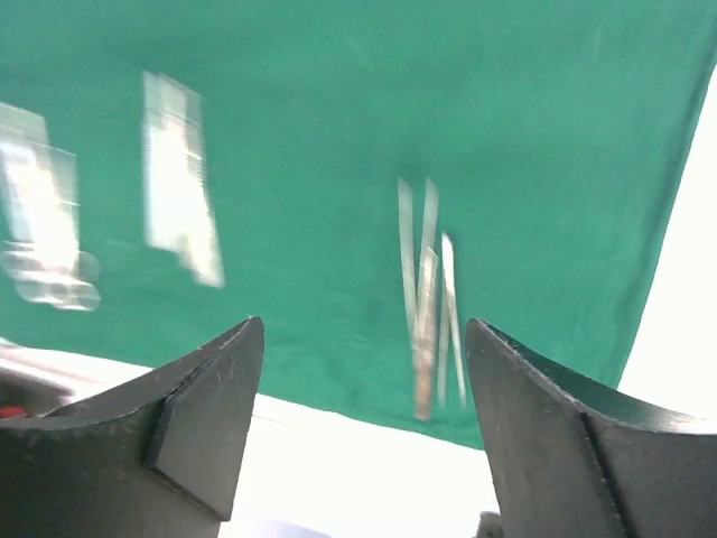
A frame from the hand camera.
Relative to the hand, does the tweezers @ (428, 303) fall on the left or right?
right
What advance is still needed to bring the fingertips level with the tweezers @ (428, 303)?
10.3 centimetres
